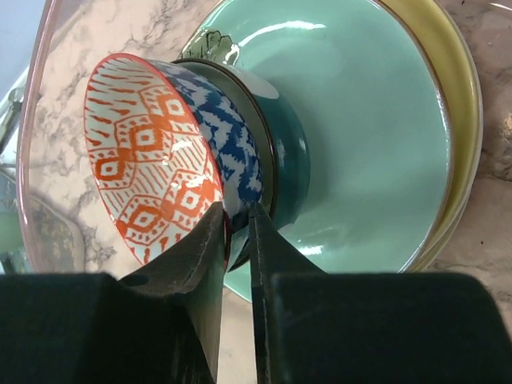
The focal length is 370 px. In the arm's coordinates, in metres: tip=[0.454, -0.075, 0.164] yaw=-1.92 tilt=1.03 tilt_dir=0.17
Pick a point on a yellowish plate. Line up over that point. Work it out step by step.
Yellowish plate: pixel (458, 79)
Where the gripper would land: (288, 201)
Offset right in the image ≈ 0.066 m
Offset up in the image ≈ 0.058 m
Image right, in the arm's axes = (cos(yaw), sin(yaw)) = (cos(-1.92), sin(-1.92)) = (-0.342, -0.940)
Image up, in the arm's axes = (-sin(yaw), cos(yaw)) = (0.940, -0.342)
Move = offset right * image right + offset up * image up = 0.066 * (-0.342, -0.940) + 0.058 * (0.940, -0.342) = (0.032, -0.082) m
Goal = tip + move = (0.454, -0.075) + (0.032, -0.082) = (0.486, -0.157) m
Length of the move = sqrt(0.032^2 + (-0.082)^2) = 0.088 m
Lined up before the move (within 0.02 m)? 0.088 >= 0.02, so no
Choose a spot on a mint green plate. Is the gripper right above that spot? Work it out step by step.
Mint green plate: pixel (371, 115)
Where the gripper would land: (288, 201)
Offset right in the image ≈ 0.028 m
Offset up in the image ≈ 0.043 m
Image right, in the arm's axes = (cos(yaw), sin(yaw)) = (cos(-1.92), sin(-1.92)) = (-0.342, -0.940)
Image up, in the arm's axes = (-sin(yaw), cos(yaw)) = (0.940, -0.342)
Move = offset right * image right + offset up * image up = 0.028 * (-0.342, -0.940) + 0.043 * (0.940, -0.342) = (0.031, -0.041) m
Goal = tip + move = (0.454, -0.075) + (0.031, -0.041) = (0.485, -0.116) m
Length of the move = sqrt(0.031^2 + (-0.041)^2) = 0.051 m
Lined up (within 0.02 m)? 0.051 >= 0.02, so no
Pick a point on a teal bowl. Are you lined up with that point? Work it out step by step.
Teal bowl: pixel (291, 152)
Where the gripper would land: (288, 201)
Offset right in the image ≈ 0.001 m
Offset up in the image ≈ 0.024 m
Image right, in the arm's axes = (cos(yaw), sin(yaw)) = (cos(-1.92), sin(-1.92)) = (-0.342, -0.940)
Image up, in the arm's axes = (-sin(yaw), cos(yaw)) = (0.940, -0.342)
Move = offset right * image right + offset up * image up = 0.001 * (-0.342, -0.940) + 0.024 * (0.940, -0.342) = (0.022, -0.009) m
Goal = tip + move = (0.454, -0.075) + (0.022, -0.009) = (0.476, -0.084) m
Length of the move = sqrt(0.022^2 + (-0.009)^2) = 0.024 m
Lined up (within 0.02 m)? 0.024 >= 0.02, so no
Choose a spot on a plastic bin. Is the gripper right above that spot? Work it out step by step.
Plastic bin: pixel (37, 88)
Where the gripper would land: (288, 201)
Offset right in the image ≈ -0.170 m
Offset up in the image ≈ 0.069 m
Image right, in the arm's axes = (cos(yaw), sin(yaw)) = (cos(-1.92), sin(-1.92)) = (-0.342, -0.940)
Image up, in the arm's axes = (-sin(yaw), cos(yaw)) = (0.940, -0.342)
Move = offset right * image right + offset up * image up = -0.170 * (-0.342, -0.940) + 0.069 * (0.940, -0.342) = (0.123, 0.136) m
Goal = tip + move = (0.454, -0.075) + (0.123, 0.136) = (0.577, 0.061) m
Length of the move = sqrt(0.123^2 + 0.136^2) = 0.183 m
Lined up (within 0.02 m)? 0.183 >= 0.02, so no
